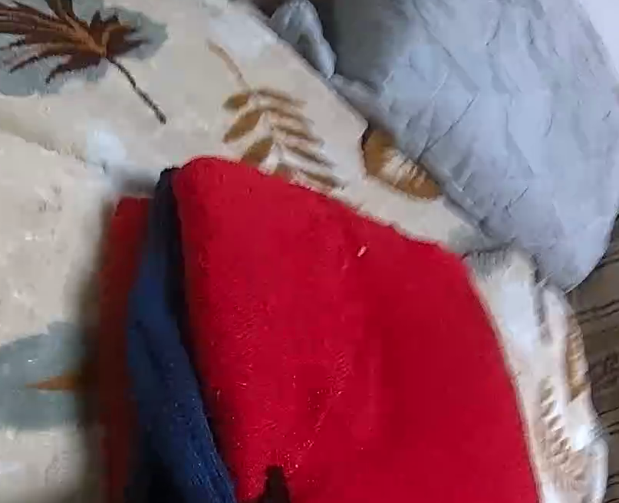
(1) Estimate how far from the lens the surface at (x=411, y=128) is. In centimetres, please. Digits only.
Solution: 38.8
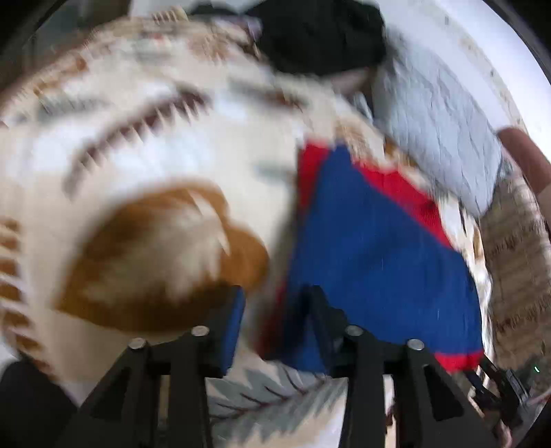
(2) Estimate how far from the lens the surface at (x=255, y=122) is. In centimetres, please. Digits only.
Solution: 23.0
